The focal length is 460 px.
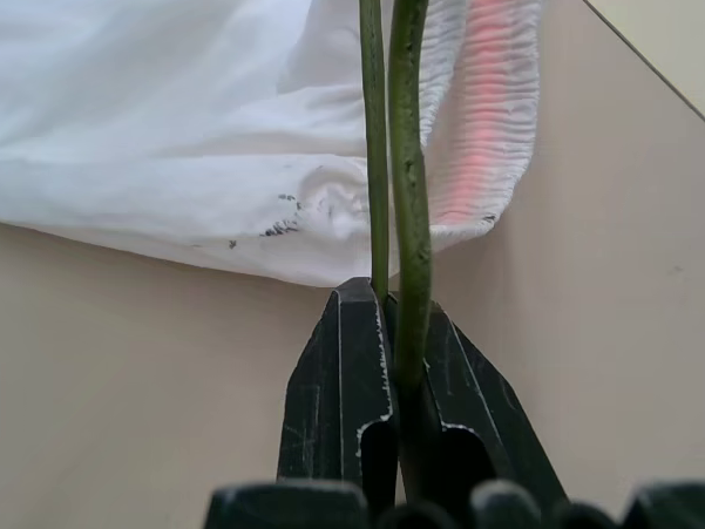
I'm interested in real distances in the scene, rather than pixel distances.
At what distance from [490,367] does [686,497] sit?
25 millimetres

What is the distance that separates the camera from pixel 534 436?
2.32 inches

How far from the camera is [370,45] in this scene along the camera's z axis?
0.268ft

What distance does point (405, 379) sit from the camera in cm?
6.5

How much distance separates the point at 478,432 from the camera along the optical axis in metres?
0.058

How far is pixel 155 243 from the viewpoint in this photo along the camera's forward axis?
0.151 metres

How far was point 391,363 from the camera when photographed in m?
0.066

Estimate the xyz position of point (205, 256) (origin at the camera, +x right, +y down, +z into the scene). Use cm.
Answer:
(-4.6, -0.3, 14.6)

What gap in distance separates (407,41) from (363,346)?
0.041 meters

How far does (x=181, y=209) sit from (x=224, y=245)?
0.021 metres

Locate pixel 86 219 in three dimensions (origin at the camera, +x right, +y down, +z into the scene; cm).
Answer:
(-9.6, -1.6, 16.5)

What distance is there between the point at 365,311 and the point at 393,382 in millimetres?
14

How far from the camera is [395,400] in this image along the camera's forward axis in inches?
2.39

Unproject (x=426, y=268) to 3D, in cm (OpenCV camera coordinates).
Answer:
(1.0, 0.0, 6.1)

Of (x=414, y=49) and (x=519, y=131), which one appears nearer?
(x=414, y=49)

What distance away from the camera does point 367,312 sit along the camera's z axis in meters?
0.073

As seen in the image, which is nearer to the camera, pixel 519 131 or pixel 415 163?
pixel 415 163

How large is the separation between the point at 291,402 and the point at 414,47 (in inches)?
1.89

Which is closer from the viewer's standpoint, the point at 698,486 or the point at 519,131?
the point at 698,486

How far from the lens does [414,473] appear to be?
0.064 m
